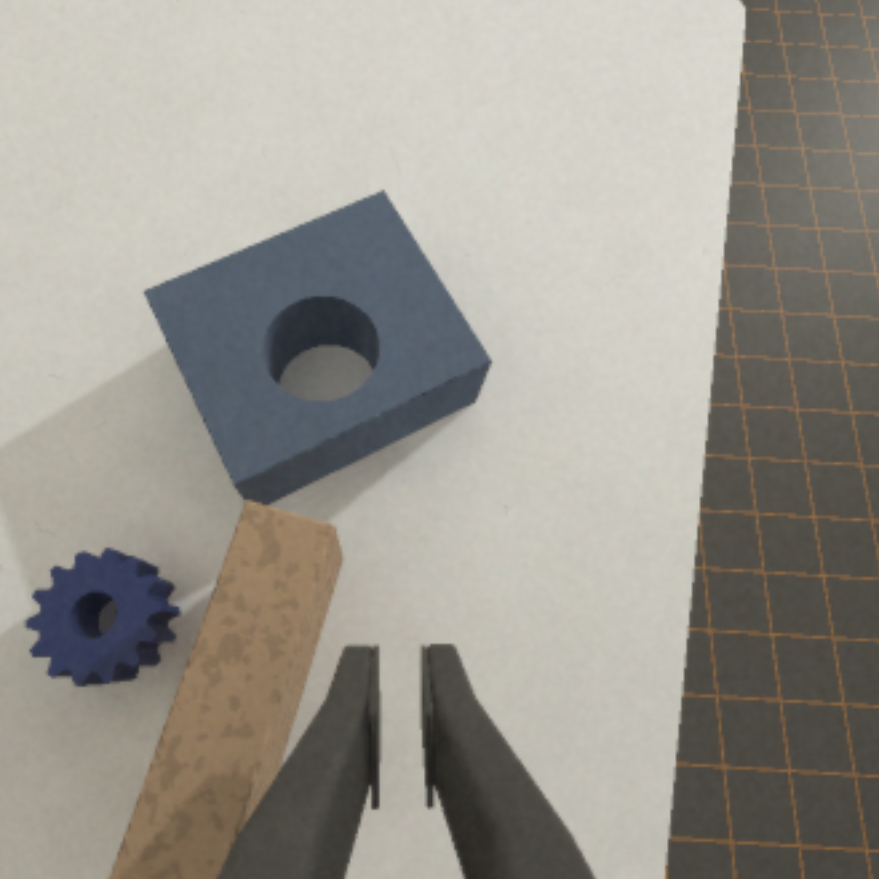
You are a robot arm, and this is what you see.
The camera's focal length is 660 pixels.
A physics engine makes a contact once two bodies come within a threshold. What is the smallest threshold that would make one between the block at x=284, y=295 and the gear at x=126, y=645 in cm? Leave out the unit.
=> 3.5
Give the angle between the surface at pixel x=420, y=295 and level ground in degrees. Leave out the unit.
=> 0
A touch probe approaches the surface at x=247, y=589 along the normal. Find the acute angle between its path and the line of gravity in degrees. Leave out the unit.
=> 0
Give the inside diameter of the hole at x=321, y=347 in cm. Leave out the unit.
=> 3.7
